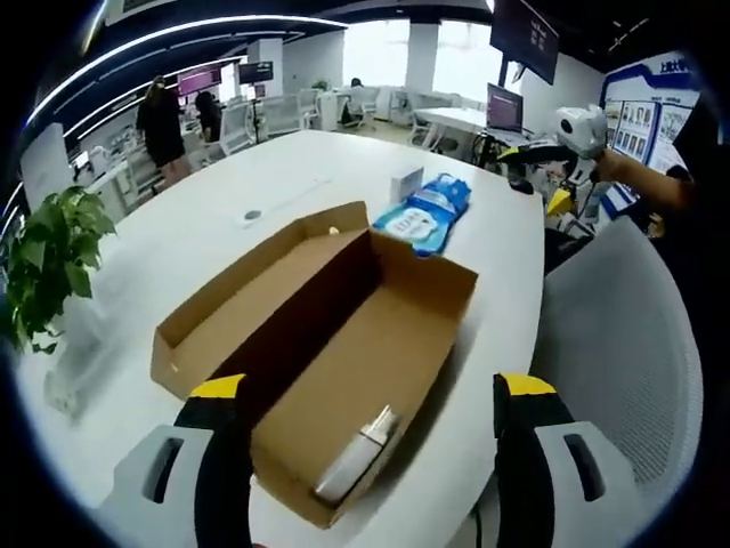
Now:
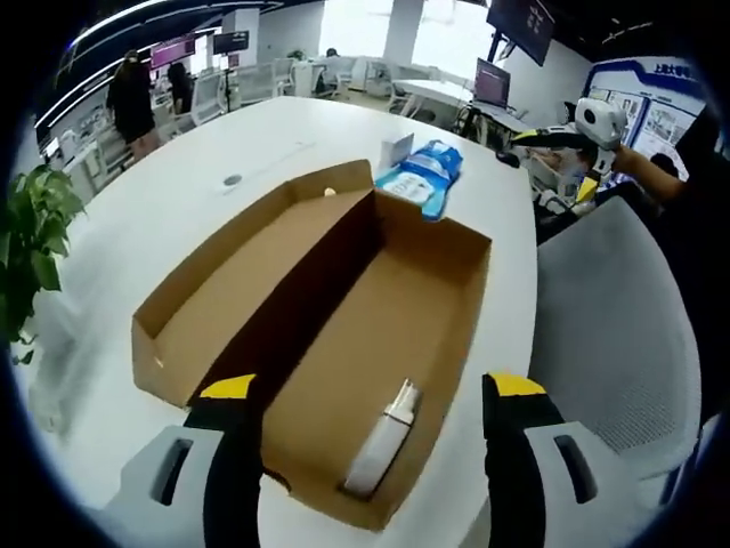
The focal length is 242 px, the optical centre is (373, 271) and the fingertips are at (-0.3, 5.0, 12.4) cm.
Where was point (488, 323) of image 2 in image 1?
[479, 354]
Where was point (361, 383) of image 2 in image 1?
[346, 404]
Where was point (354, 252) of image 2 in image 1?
[352, 287]
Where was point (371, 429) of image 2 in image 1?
[347, 445]
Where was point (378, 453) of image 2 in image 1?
[349, 467]
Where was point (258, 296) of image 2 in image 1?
[257, 321]
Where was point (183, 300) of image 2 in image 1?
[200, 320]
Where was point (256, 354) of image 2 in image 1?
[253, 369]
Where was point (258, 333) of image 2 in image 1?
[255, 352]
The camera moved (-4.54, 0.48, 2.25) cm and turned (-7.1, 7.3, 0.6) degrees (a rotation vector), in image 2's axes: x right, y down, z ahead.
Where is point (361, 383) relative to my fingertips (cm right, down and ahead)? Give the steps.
Same point in image 1: (346, 404)
Lens distortion: significant, but it mostly cancels in the depth
Corrected for the turn = (346, 404) rotated by (7.1, -7.3, -0.6) degrees = (318, 370)
Disparity in x = 318 - 361 = -43 px
Pixels from centre = 318 - 373 = -55 px
Depth = (focal length * move right - pixels from centre * move ahead) / disparity = (242 * (-4.54) - (-55) * 2.25) / (-43) = (-1098.68 - (-123.75)) / (-43) = -974.93 / (-43) = 22.7 cm
Right of the camera ~ -1.3 cm
Down from the camera ~ 11.3 cm
Offset = (right, down, depth) - fingertips = (-1.3, 11.3, 22.7) - (-0.3, 5.0, 12.4) = (-1.0, 6.3, 10.3) cm
Between the fingers? no
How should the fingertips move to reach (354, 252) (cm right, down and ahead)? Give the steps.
Same point in image 1: (352, 287)
Lens distortion: small
Corrected for the turn = (352, 287) rotated by (7.1, -7.3, -0.6) degrees = (320, 257)
Disparity in x = 320 - 354 = -34 px
Pixels from centre = 320 - 373 = -53 px
Depth = (focal length * move right - pixels from centre * move ahead) / disparity = (242 * (-4.54) - (-53) * 2.25) / (-34) = (-1098.68 - (-119.25)) / (-34) = -979.43 / (-34) = 28.8 cm
Right of the camera = (x - centre x) * depth / focal length = (354 - 373) * 28.8 / 242 = -2.3 cm
Down from the camera = (y - centre y) * depth / focal length = (252 - 271) * 28.8 / 242 = -2.3 cm
Offset = (right, down, depth) - fingertips = (-2.3, -2.3, 28.8) - (-0.3, 5.0, 12.4) = (-2.0, -7.3, 16.4) cm
Between the fingers? no
